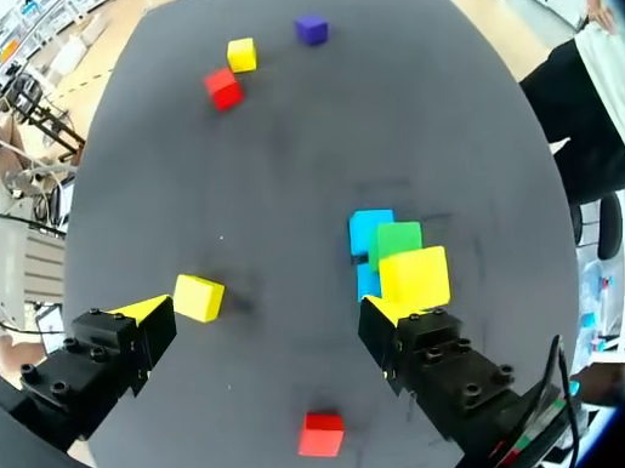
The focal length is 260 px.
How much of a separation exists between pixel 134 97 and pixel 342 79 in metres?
0.279

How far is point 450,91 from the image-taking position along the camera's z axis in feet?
0.826

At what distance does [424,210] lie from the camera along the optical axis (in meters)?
0.221

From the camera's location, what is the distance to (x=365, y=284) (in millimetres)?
184

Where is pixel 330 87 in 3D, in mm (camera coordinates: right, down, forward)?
(24, -158, 248)

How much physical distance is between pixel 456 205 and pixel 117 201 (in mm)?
354

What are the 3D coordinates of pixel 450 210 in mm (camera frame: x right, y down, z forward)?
(134, -19, 221)

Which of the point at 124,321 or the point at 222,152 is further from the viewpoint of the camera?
the point at 222,152

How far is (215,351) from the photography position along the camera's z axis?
7.65 inches

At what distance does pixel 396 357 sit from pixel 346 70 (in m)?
0.290

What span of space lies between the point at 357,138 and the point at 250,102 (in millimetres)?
120

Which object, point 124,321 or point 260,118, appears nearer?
point 124,321

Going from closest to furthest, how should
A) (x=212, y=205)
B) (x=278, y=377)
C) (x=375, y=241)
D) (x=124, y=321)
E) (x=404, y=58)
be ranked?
(x=124, y=321), (x=375, y=241), (x=278, y=377), (x=212, y=205), (x=404, y=58)

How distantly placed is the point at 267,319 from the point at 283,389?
6.6 centimetres

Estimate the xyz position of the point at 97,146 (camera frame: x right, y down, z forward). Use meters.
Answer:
(-0.280, -0.112, 0.235)

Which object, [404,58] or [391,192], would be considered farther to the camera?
[404,58]

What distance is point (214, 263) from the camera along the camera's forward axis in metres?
0.209

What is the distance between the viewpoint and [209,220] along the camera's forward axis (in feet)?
0.713

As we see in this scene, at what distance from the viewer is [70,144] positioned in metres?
1.035

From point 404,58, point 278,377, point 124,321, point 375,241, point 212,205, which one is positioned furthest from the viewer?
point 404,58

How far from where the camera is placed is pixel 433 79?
25.5cm

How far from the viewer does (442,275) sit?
0.120 metres

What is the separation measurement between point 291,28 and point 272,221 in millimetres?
280
